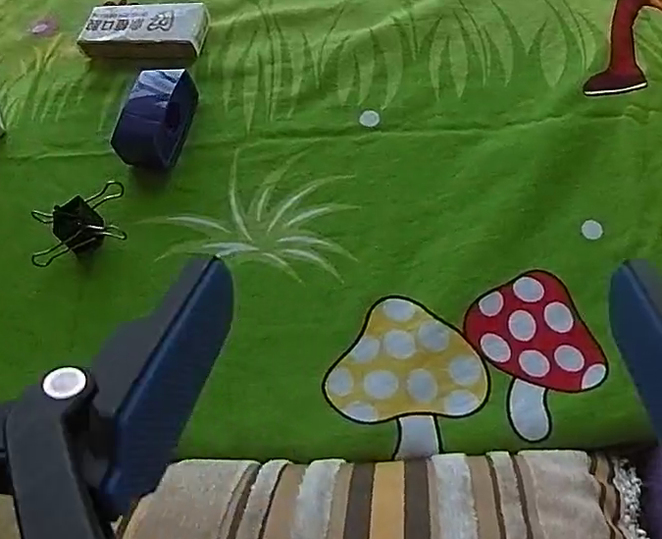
Question: Estimate how far from the lens the point at (280, 374) is. Report lengths in inches. A rough figure will do. Write numbers in words.
Answer: ten inches

Question: Estimate depth: the point at (76, 151). Report lengths in inches. A rough figure will do. Write numbers in words.
Answer: twelve inches

Question: The point at (430, 412) nearer to the lens than the point at (390, 538)? Yes or no?
Answer: no

Question: Please report the distance between the lens and the point at (225, 486). Report lengths in inches. A rough figure will do. Write numbers in words.
Answer: eight inches

Question: Range to the point at (632, 406), in inches? A rough figure will do. Write numbers in words.
Answer: nine inches

Question: For this image, determine the depth of the point at (229, 73). Report lengths in inches. A rough figure will do. Write numbers in words.
Answer: twelve inches

Question: Based on this photo, what's the distance between the point at (280, 374) and the point at (632, 406), in inches? A rough figure will do. Write numbers in words.
Answer: six inches

